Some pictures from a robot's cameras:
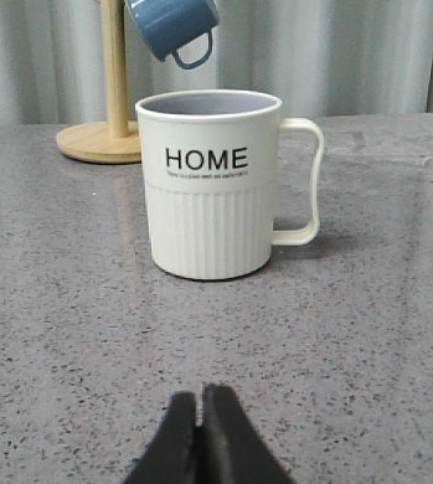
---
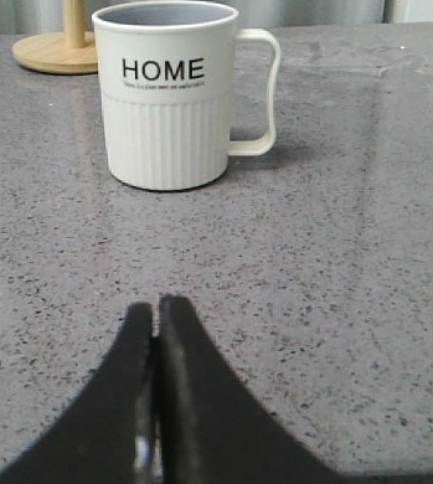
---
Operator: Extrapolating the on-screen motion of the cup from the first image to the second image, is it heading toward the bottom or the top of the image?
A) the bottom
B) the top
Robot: B
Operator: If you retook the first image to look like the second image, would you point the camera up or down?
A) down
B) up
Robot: A
